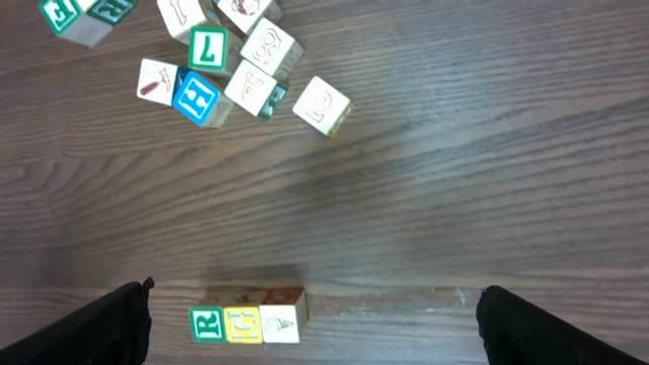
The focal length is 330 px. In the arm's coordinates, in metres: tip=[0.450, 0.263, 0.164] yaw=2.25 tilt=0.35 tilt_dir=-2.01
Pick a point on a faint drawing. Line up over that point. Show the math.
Faint drawing: at (281, 323)
Where the gripper would land: (356, 201)
Gap right in the image ≈ -0.054 m
Gap up in the image ≈ -0.092 m
Image right, in the arm's axes = (cos(yaw), sin(yaw)) = (cos(2.25), sin(2.25)) = (-0.628, 0.778)
Image up, in the arm's axes = (-sin(yaw), cos(yaw)) = (-0.778, -0.628)
Move = gap right * image right + gap up * image up = -0.054 * (-0.628, 0.778) + (-0.092) * (-0.778, -0.628) = (0.105, 0.016) m
New position = tip + move = (0.450, 0.263) + (0.105, 0.016) = (0.555, 0.279) m
Distance to move = sqrt(0.105^2 + 0.016^2) = 0.106 m
Already lined up (within 0.02 m)? 0.106 >= 0.02, so no
